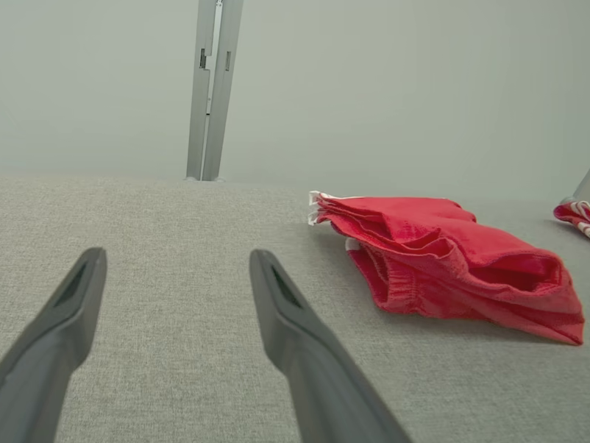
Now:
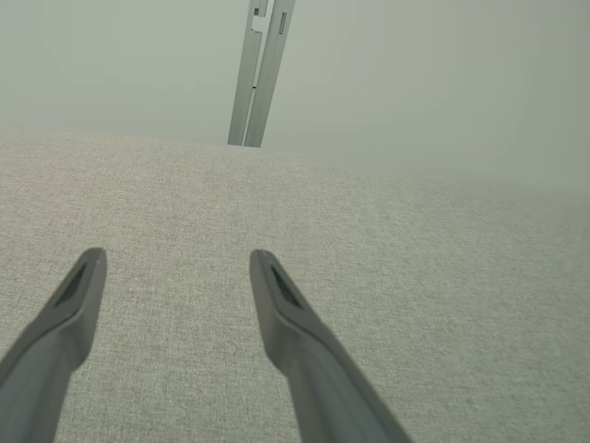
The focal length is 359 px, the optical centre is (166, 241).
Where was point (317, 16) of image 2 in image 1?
[258, 54]
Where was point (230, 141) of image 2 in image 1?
[188, 176]
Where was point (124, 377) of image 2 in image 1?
[72, 434]
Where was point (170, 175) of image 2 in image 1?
[121, 218]
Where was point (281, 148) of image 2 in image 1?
[237, 176]
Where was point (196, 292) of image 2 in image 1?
[145, 338]
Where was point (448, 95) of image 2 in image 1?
[385, 119]
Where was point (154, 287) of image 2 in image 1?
[103, 336]
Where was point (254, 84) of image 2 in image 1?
[205, 118]
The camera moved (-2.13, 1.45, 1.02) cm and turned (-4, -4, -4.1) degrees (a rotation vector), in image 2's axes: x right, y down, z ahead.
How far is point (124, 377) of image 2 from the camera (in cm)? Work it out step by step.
In image 1: (72, 434)
Lens distortion: small
Corrected for the turn = (72, 434) rotated by (4, 4, 4.1) degrees = (89, 394)
Parallax in x = 89 − 124 = -35 px
Pixels from centre = 89 − 166 = -77 px
Depth = (focal length × move right − pixels from centre × move ahead) / parallax = (359 × (-2.13) − (-77) × 1.02) / (-35) = (-764.67 − (-78.54)) / (-35) = -686.13 / (-35) = 19.6 cm
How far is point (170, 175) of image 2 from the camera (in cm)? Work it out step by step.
In image 1: (121, 218)
Lens distortion: small
Corrected for the turn = (121, 218) rotated by (4, 4, 4.1) degrees = (149, 191)
Parallax in x = 149 − 170 = -21 px
Pixels from centre = 149 − 166 = -17 px
Depth = (focal length × move right − pixels from centre × move ahead) / parallax = (359 × (-2.13) − (-17) × 1.02) / (-21) = (-764.67 − (-17.34)) / (-21) = -747.33 / (-21) = 35.6 cm
